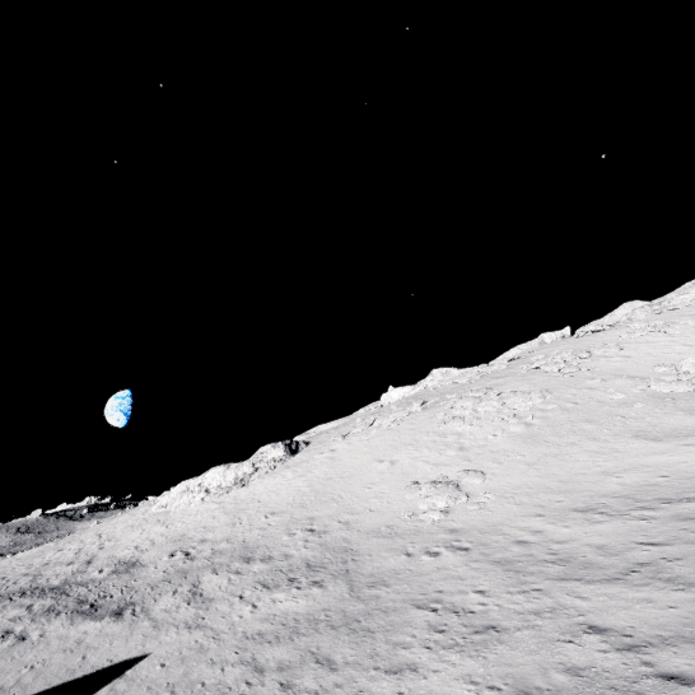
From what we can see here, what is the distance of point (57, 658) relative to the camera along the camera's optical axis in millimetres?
13507

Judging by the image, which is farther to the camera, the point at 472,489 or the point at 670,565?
the point at 472,489

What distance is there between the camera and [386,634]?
11219mm

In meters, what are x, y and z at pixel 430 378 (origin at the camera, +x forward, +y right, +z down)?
(51.56, 10.35, 4.25)

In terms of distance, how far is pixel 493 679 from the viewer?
8.52 m

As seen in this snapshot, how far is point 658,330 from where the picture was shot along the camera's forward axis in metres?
39.7

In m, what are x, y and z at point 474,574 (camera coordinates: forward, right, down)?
(13.43, 4.21, 7.68)

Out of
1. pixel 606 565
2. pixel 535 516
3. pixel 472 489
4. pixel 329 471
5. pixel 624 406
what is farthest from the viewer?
pixel 329 471

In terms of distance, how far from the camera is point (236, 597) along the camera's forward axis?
15909mm

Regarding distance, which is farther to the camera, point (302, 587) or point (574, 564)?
point (302, 587)

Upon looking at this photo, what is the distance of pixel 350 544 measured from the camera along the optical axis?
60.8 ft

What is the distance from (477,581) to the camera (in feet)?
42.4

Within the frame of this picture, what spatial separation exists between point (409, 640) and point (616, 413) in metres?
20.5

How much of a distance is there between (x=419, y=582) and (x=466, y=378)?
30385 millimetres

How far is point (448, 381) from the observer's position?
47675mm

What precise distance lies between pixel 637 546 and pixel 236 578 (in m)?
15.6

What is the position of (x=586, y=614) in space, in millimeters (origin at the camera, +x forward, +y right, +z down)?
(9909, 5828, 6596)

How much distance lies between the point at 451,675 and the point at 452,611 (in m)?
2.68

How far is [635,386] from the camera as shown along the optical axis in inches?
1112

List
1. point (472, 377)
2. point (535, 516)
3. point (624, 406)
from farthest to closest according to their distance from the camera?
1. point (472, 377)
2. point (624, 406)
3. point (535, 516)

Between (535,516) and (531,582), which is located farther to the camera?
(535,516)

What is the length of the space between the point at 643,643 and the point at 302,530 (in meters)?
16.3

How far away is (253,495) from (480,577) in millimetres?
22154
